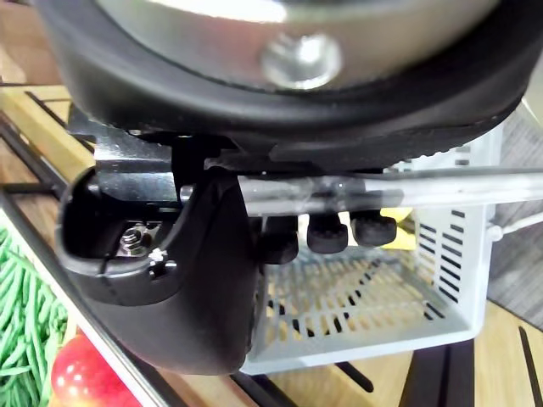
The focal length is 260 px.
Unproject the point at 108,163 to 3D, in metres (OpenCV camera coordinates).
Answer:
(-0.034, -0.009, 0.052)

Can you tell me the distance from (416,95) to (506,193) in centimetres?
11.7

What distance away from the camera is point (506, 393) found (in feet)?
1.092

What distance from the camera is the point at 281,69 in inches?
1.67

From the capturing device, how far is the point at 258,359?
0.201 m

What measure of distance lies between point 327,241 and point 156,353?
8.0 centimetres

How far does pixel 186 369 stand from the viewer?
0.236 ft

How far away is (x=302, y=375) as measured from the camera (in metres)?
0.244

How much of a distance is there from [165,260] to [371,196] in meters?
0.082

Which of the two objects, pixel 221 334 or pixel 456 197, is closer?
pixel 221 334

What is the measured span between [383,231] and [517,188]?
0.074 m

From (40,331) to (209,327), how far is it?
1.316ft

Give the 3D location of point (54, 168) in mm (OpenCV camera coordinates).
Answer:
(-263, -48, 304)

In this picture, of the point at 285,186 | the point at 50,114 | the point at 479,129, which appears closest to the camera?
the point at 479,129

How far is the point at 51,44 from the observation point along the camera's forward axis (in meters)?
0.044

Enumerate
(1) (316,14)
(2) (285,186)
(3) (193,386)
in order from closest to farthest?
(1) (316,14)
(2) (285,186)
(3) (193,386)

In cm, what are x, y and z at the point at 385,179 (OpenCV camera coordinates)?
(4.4, -1.2, 10.3)

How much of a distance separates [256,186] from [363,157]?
4.1 centimetres

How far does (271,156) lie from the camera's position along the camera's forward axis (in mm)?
69

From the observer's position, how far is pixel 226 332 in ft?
0.234

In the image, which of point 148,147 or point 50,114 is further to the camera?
point 50,114

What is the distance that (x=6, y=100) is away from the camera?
365 mm

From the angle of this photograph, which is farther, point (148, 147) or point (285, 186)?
point (285, 186)
